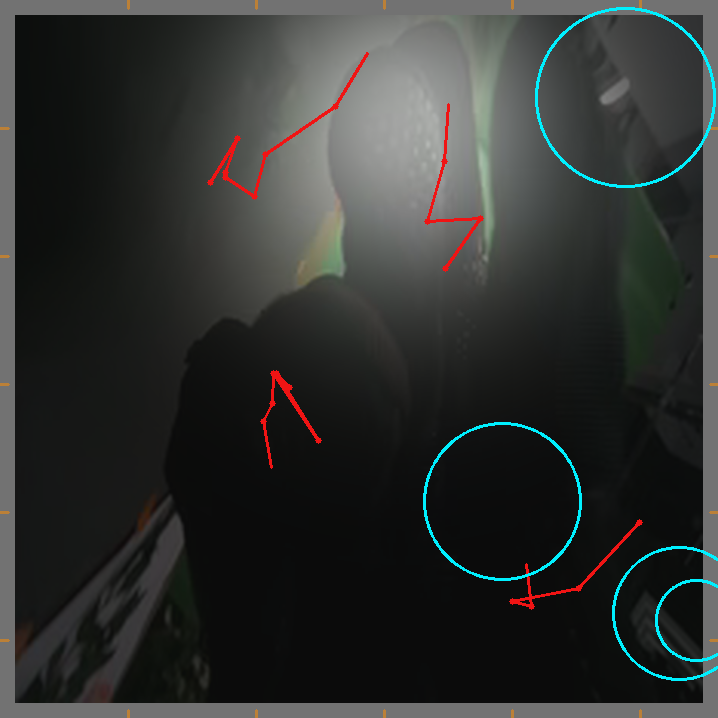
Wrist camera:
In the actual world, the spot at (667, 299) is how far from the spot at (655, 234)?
Roughly 0.15 m in a straight line.
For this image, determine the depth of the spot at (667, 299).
1.33 m.
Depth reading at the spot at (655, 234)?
Estimated at 1.30 m.
